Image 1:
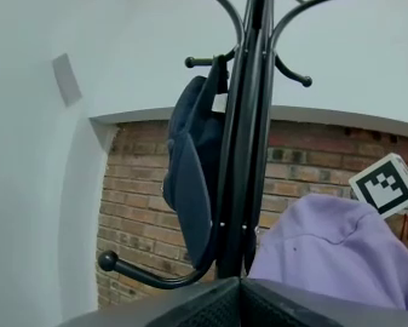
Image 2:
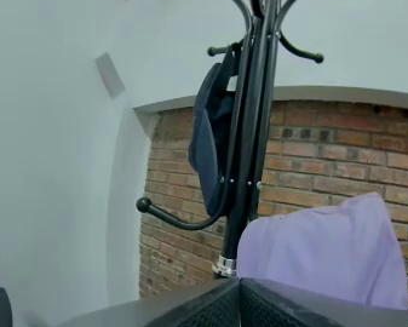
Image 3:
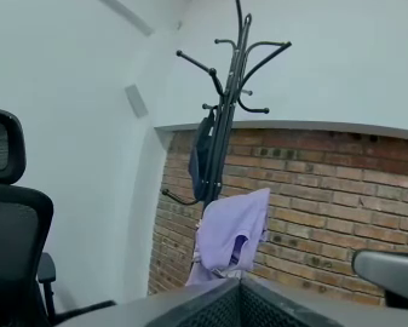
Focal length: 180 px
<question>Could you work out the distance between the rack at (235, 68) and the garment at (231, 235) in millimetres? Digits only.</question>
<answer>505</answer>
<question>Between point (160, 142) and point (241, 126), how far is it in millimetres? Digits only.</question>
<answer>631</answer>
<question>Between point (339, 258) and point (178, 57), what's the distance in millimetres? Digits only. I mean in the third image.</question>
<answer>1576</answer>
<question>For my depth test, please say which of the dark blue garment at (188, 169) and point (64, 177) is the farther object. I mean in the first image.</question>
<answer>point (64, 177)</answer>
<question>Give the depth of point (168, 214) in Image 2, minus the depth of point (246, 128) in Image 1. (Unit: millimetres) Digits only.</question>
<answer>37</answer>
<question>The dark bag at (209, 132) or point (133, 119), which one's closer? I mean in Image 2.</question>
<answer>dark bag at (209, 132)</answer>
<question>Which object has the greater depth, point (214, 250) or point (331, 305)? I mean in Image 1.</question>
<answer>point (214, 250)</answer>
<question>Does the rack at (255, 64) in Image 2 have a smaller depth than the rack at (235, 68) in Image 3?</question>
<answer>Yes.</answer>
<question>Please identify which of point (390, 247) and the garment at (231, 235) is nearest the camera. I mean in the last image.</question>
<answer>garment at (231, 235)</answer>
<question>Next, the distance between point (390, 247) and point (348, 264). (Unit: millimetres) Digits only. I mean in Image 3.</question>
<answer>193</answer>
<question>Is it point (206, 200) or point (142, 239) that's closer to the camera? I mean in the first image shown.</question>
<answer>point (206, 200)</answer>
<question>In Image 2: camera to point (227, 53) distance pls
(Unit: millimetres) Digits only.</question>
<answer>304</answer>
